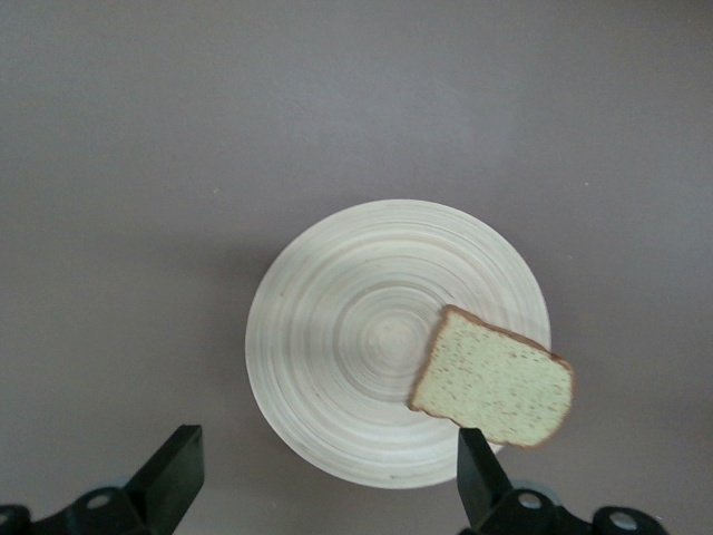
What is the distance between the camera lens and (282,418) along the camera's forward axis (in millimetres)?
443

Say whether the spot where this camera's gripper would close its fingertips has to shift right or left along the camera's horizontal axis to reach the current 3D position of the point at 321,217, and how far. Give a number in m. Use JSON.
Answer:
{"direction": "left", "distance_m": 0.029}

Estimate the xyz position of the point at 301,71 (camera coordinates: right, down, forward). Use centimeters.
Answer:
(-5.5, -18.9, 40.5)

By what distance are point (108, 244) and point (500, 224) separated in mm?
399

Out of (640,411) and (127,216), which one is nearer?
(127,216)

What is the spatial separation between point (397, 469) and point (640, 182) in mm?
389

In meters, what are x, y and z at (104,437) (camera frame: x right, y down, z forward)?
(-0.285, 0.184, 0.476)

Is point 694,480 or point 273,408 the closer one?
point 273,408

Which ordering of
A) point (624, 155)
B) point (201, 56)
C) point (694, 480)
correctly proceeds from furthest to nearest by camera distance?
point (694, 480) > point (624, 155) > point (201, 56)

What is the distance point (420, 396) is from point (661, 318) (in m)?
0.276

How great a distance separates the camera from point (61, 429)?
0.473 meters

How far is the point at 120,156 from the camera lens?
0.416m

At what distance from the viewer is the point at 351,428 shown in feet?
1.511

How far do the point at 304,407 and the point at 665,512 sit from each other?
17.82 inches

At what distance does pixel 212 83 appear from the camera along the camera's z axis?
405 millimetres

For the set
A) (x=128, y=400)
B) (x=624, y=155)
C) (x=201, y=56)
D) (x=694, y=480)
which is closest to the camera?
(x=201, y=56)

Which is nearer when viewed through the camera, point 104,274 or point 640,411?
point 104,274

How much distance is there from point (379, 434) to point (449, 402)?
0.281 ft

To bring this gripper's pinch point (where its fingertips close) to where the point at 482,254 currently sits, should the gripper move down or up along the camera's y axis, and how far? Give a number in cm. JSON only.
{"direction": "up", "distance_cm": 7.9}

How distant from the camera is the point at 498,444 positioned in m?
0.430

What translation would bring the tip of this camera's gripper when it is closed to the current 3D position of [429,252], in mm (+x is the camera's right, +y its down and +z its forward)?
(78, -82, 257)

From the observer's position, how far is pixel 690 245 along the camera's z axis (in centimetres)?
44.8

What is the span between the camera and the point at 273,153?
420mm

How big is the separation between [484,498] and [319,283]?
0.324 m

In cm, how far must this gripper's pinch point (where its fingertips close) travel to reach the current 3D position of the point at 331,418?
30.8

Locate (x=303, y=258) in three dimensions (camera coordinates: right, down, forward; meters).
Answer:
(-0.054, -0.014, 0.411)

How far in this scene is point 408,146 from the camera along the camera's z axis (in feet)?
1.385
